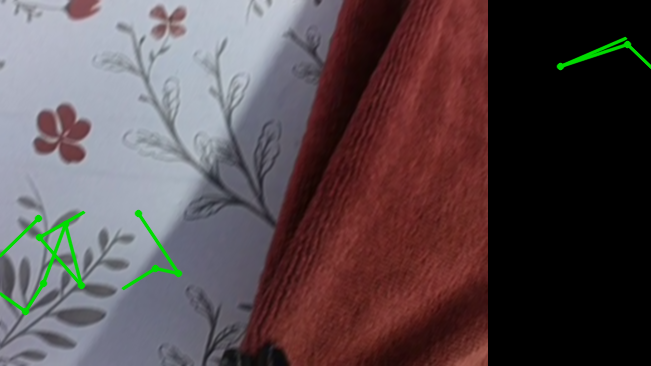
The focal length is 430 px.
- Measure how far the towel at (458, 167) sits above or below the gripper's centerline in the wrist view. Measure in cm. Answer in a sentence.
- Measured in the wrist cam image, the towel at (458, 167)'s vertical distance from the end effector's aim line is 2.6 cm up.
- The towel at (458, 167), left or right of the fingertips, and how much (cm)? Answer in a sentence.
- The arm's lateral step to align the jaws with the towel at (458, 167) is 6.7 cm right.
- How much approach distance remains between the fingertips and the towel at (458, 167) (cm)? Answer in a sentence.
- The forward offset of the towel at (458, 167) from the gripper's fingertips along the approach axis is 5.2 cm.
